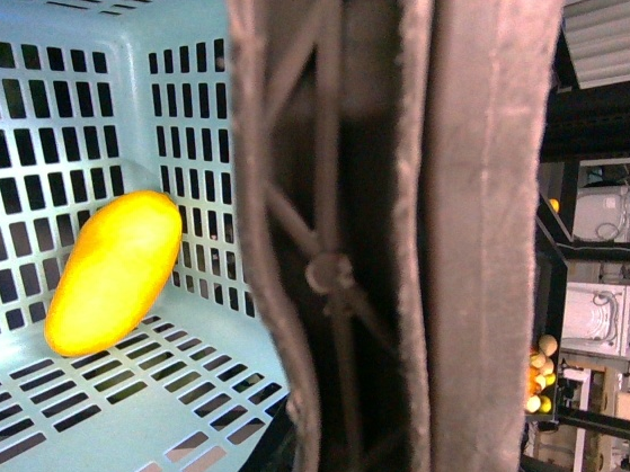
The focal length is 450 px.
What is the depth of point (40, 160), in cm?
26.9
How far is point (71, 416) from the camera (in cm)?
25.1
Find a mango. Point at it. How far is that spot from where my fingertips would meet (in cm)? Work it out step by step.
Where the fingertips would meet: pixel (366, 371), depth ≈ 10.2 cm
Mango: pixel (114, 270), depth ≈ 27.5 cm
Ahead = object depth − fingertip depth = 27.5 − 10.2 = 17.3 cm
Right of the fingertips ≈ -13.9 cm
Down from the fingertips ≈ -2.5 cm
Straight-line distance = √(ahead² + right² + down²) = √(17.3² + (-13.9)² + (-2.5)²) = 22.3 cm
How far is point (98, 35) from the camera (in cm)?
27.3
